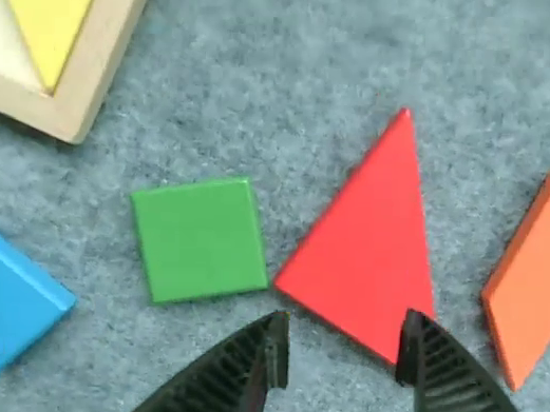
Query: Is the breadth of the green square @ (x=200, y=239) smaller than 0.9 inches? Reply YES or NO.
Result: NO
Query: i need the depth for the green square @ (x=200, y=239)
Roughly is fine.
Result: Close to 6 inches.
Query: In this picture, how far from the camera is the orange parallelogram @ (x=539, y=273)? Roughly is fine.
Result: Maybe 6 inches.
